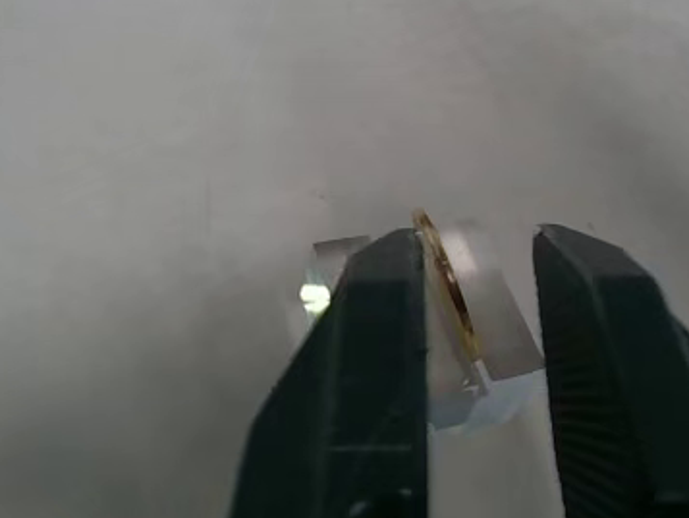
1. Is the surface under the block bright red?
No, it is grey.
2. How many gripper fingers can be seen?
There are two gripper fingers in view.
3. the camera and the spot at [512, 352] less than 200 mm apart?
Yes.
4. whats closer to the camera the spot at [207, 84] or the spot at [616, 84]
The closer one is the spot at [207, 84].
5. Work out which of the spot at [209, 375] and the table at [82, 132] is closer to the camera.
That would be the spot at [209, 375].
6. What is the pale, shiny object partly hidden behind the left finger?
A block-like holder with a slot
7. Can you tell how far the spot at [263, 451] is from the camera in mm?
It's 68 mm away.
